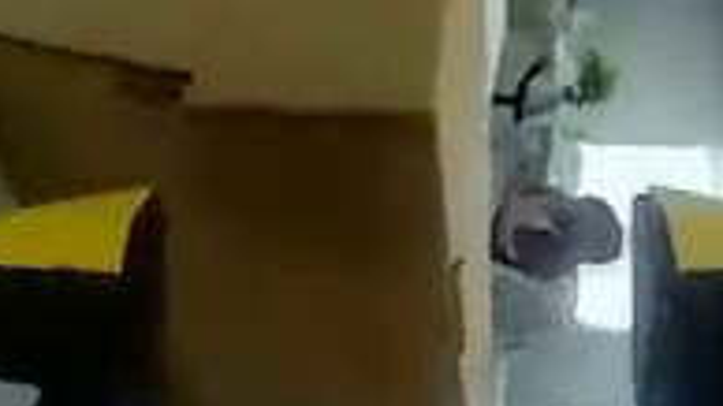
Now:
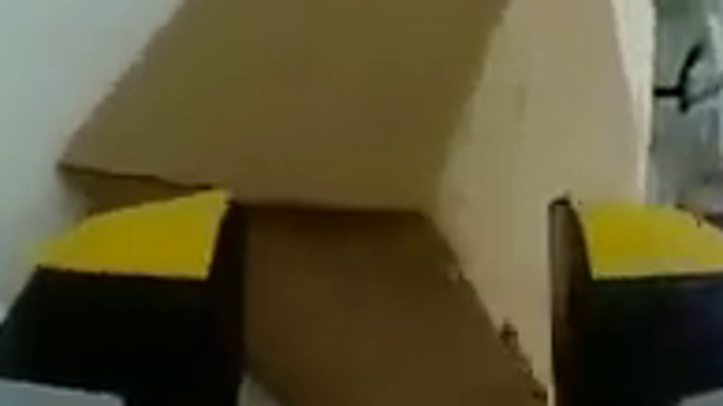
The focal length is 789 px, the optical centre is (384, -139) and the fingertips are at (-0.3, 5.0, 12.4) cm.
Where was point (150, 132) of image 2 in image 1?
[29, 2]
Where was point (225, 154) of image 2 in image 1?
[115, 32]
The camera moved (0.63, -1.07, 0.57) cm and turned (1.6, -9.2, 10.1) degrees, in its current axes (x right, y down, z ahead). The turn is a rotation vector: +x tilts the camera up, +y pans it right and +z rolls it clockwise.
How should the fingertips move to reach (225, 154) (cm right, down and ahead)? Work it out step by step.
Match in image 1: (115, 32)
Lens distortion: too large to triangulate
Depth by eye: about 13.9 cm
Right of the camera: about -3.0 cm
Down from the camera: about 5.5 cm
Offset = (right, down, depth) - fingertips = (-3.0, 5.5, 13.9) - (-0.3, 5.0, 12.4) = (-2.7, 0.5, 1.5) cm
Is that point where the fingertips would close? maybe
